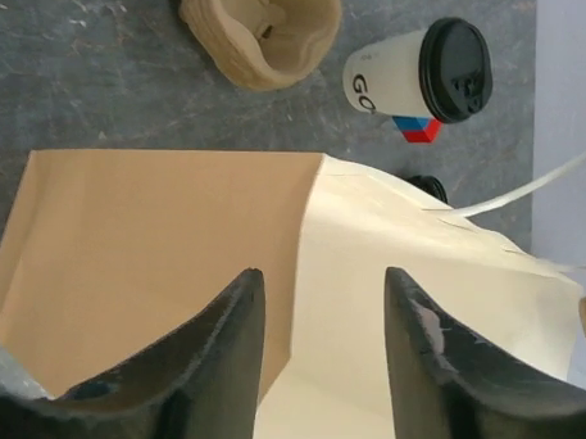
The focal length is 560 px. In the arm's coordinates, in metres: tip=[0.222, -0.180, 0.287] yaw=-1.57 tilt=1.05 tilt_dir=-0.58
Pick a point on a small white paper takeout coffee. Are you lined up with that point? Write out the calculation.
Small white paper takeout coffee: at (413, 75)
Where the gripper would land if lowered straight down: (21, 218)
Gap right in the picture ≈ 0.271 m
Gap up in the picture ≈ 0.108 m
Picture right, in the arm's axes = (cos(yaw), sin(yaw)) = (cos(-1.57), sin(-1.57)) = (0.001, -1.000)
Picture up, in the arm's axes = (-sin(yaw), cos(yaw)) = (1.000, 0.001)
Move = gap right × picture right + gap up × picture up = 0.271 × (0.001, -1.000) + 0.108 × (1.000, 0.001) = (0.108, -0.271) m
Target = tip + move = (0.222, -0.180) + (0.108, -0.271) = (0.330, -0.451) m
Distance to move = √(0.108² + (-0.271)²) = 0.292 m
Lined up (within 0.02 m)? 0.292 ≥ 0.02, so no
